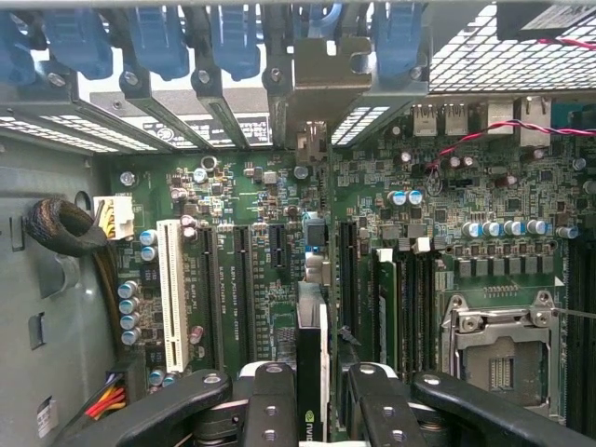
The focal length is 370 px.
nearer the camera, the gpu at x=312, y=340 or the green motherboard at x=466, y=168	The gpu
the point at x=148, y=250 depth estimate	21 cm
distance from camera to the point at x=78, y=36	9 cm
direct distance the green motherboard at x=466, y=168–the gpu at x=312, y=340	15 cm
